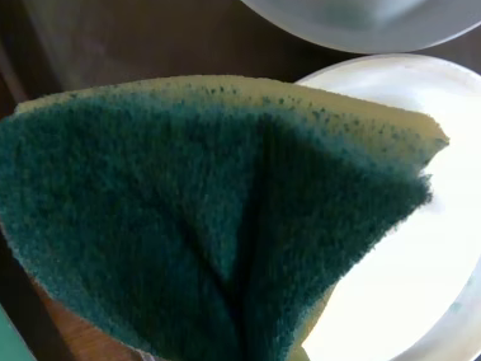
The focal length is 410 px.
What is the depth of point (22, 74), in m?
0.164
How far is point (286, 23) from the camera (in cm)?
17.3
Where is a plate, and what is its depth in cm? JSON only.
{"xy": [424, 301], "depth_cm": 23.6}
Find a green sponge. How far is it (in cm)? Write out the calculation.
Pixel: (198, 193)
Opposite edges: (74, 92), (333, 283)
Span in pixels = √((333 − 74)² + (283 − 92)²) = 322 px
Actual span ≈ 5.1 cm
Depth = focal length × actual span / span in pixels = 410 × 5.1 / 322 = 6.5 cm
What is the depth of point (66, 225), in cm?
6.9
